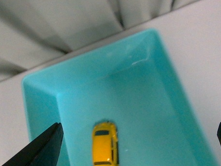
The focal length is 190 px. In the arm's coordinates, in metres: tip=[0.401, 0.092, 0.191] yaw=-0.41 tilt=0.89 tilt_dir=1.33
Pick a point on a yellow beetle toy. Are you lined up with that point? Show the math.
Yellow beetle toy: pixel (106, 160)
Going straight down, the gripper lands at: (150, 145)
Offset right in the picture: about -0.072 m
Offset up in the picture: about -0.024 m
Picture right, in the arm's axes = (cos(yaw), sin(yaw)) = (cos(-0.41), sin(-0.41)) = (0.917, -0.399)
Picture up, in the arm's axes = (-sin(yaw), cos(yaw)) = (0.399, 0.917)
Move = offset right * picture right + offset up * picture up = -0.072 * (0.917, -0.399) + (-0.024) * (0.399, 0.917) = (-0.076, 0.007) m
Goal = tip + move = (0.401, 0.092) + (-0.076, 0.007) = (0.325, 0.099) m
Length of the move = sqrt((-0.076)^2 + 0.007^2) = 0.076 m
Lined up (within 0.02 m)? 0.076 >= 0.02, so no
